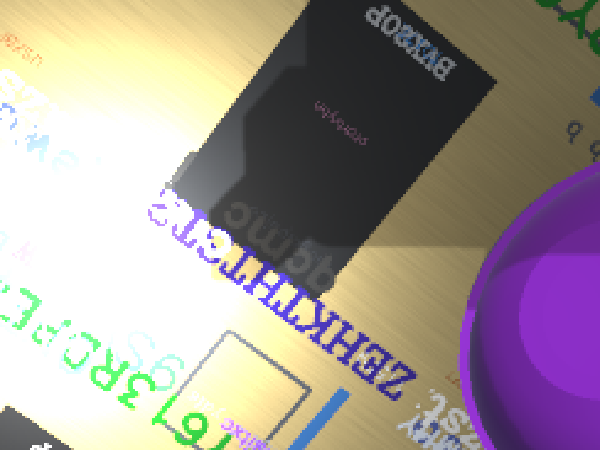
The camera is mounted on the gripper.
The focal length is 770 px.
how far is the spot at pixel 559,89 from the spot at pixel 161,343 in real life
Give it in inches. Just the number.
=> 6.5
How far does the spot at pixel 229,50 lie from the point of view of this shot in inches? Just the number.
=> 10.3
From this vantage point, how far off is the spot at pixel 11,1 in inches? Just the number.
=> 10.0
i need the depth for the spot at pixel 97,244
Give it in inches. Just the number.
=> 10.7
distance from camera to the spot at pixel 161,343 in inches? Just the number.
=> 11.1
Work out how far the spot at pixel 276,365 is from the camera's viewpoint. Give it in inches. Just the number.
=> 11.2
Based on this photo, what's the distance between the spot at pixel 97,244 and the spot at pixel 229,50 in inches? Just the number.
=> 3.3
